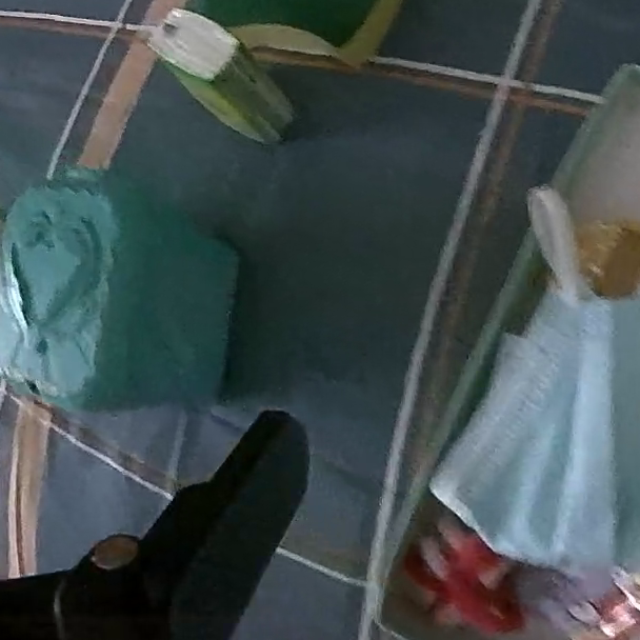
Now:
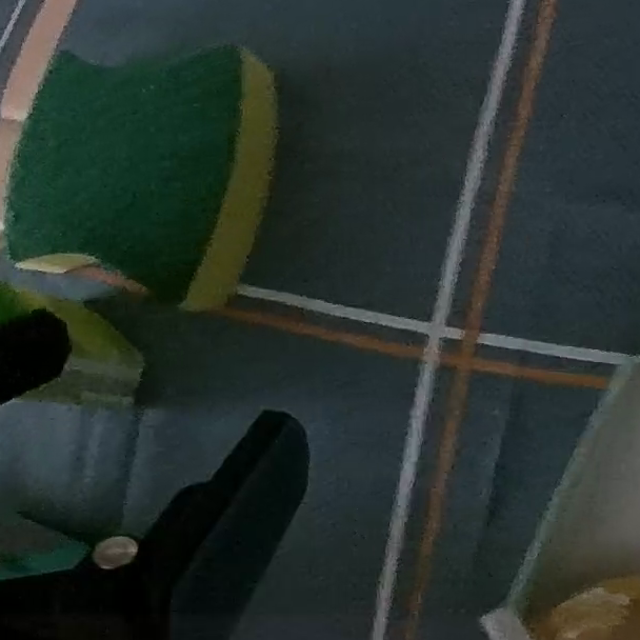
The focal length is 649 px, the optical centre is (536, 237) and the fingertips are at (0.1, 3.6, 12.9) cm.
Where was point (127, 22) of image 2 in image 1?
out of view
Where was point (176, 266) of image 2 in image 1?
[346, 25]
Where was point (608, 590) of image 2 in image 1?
[606, 224]
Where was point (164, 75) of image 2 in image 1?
out of view
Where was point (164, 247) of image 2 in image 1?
[338, 14]
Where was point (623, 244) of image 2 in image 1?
[626, 41]
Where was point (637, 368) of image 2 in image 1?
[630, 73]
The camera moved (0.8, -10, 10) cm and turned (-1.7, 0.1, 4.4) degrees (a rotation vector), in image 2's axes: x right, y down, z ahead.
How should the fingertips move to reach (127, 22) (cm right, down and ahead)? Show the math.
In image 1: out of view, so can't triangulate
Depth by eye ≈ 20.7 cm
Right of the camera ≈ -16.0 cm
Down from the camera ≈ -8.4 cm
Offset = (right, down, depth) - fingertips = (-16.0, -8.4, 20.7) - (0.1, 3.6, 12.9) = (-16.1, -12.0, 7.8) cm
Between the fingers? no
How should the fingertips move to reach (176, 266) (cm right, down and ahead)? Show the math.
In image 1: (346, 25)
Lens distortion: too large to triangulate
Depth by eye ≈ 15.7 cm
Right of the camera ≈ -9.8 cm
Down from the camera ≈ 0.8 cm
Offset = (right, down, depth) - fingertips = (-9.8, 0.8, 15.7) - (0.1, 3.6, 12.9) = (-9.9, -2.8, 2.8) cm
Between the fingers? no
